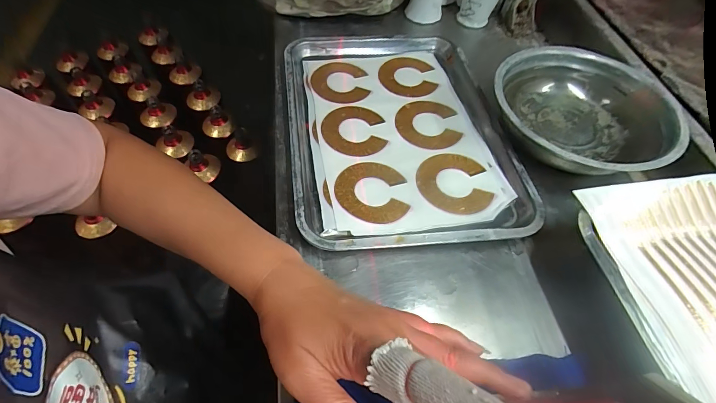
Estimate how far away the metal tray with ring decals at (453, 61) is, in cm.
42.9
